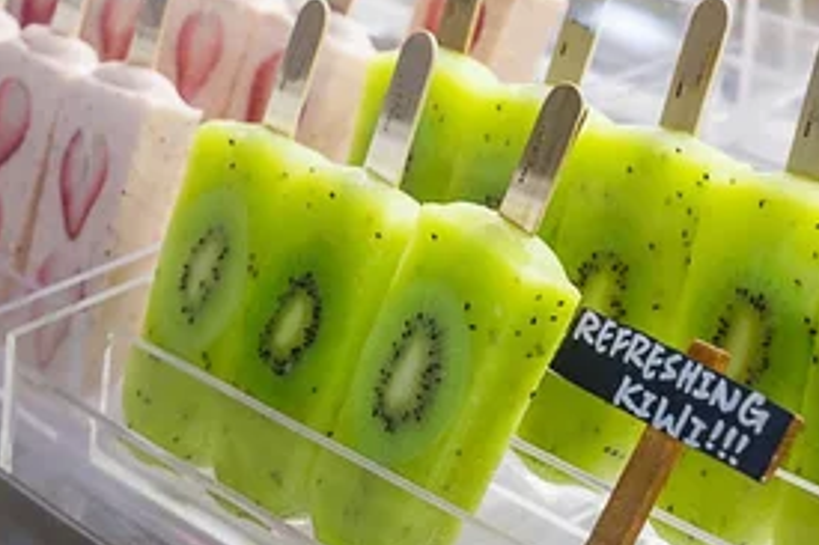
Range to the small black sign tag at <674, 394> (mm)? 831 millimetres.
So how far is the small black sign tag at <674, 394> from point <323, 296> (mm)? 153 millimetres.
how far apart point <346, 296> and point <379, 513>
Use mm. 80 millimetres.
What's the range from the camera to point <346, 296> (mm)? 941 millimetres.
